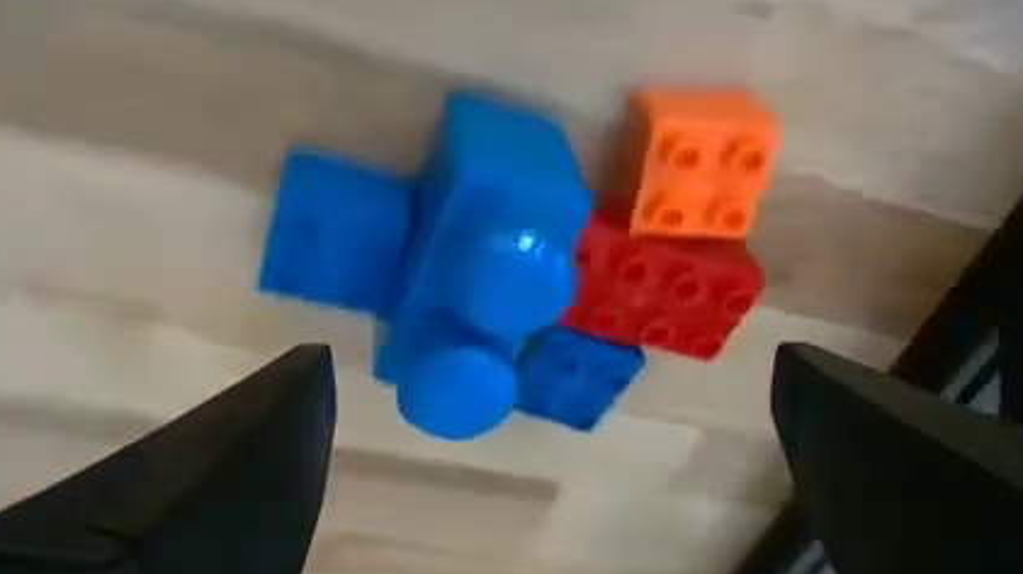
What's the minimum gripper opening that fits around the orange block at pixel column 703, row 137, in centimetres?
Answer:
~3.6 cm
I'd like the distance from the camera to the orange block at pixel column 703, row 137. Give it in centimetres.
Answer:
~19.0 cm
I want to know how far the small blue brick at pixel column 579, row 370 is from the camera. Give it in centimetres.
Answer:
~22.5 cm
